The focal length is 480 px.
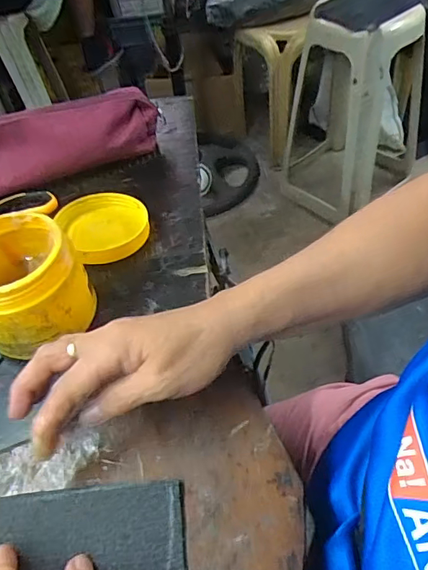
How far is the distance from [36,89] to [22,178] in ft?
4.93

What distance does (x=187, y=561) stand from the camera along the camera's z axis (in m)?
0.27

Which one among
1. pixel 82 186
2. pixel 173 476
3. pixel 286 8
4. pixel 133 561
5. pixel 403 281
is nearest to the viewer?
pixel 133 561

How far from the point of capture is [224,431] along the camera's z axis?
0.32m

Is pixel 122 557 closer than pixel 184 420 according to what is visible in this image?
Yes

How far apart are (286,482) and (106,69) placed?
6.638ft

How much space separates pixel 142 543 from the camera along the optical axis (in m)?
0.28

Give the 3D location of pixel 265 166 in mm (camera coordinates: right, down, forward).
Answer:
(187, -421, 1762)

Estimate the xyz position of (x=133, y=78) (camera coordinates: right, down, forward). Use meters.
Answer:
(-0.337, -0.858, 2.093)

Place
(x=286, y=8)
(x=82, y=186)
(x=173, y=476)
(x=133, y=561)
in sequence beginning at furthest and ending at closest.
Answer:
(x=286, y=8) → (x=82, y=186) → (x=173, y=476) → (x=133, y=561)

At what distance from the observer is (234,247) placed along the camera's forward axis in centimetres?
148.8

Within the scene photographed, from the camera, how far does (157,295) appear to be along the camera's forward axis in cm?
43.5

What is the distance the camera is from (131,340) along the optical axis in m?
0.29

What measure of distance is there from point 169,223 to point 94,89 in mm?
1813

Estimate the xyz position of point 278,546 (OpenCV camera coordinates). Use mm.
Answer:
(37, 151, 268)

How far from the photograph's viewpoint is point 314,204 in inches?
61.44

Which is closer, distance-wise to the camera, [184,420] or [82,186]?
[184,420]

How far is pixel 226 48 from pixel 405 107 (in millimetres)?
780

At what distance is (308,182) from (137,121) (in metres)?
1.28

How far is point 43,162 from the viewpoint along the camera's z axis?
55.9cm

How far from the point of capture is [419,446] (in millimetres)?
240

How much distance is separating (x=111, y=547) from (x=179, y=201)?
1.143 ft

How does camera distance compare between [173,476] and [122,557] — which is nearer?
[122,557]
